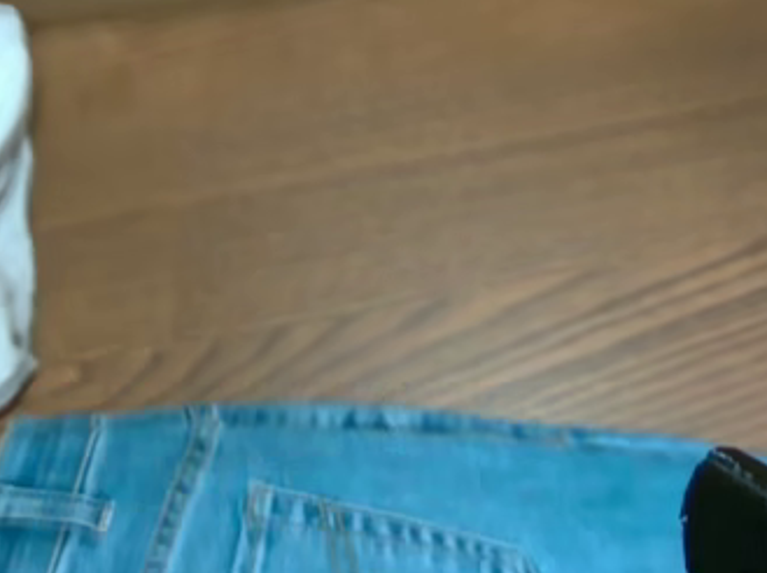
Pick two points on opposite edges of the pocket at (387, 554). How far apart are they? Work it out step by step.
True size ~ 11.5 cm
Edge pixels: (236, 554), (525, 554)
Size in the image = 525 - 236 = 289 px
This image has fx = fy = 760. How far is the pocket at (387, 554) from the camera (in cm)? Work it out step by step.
Depth = focal length * true size / size in the image = 760 * 11.5 / 289 = 30.2 cm
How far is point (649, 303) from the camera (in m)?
0.38
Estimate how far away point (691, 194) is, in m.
0.42
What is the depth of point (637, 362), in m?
0.36
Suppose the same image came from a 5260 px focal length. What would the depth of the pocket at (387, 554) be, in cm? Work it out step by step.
Depth = focal length * true size / size in the image = 5260 * 11.5 / 289 = 209.3 cm
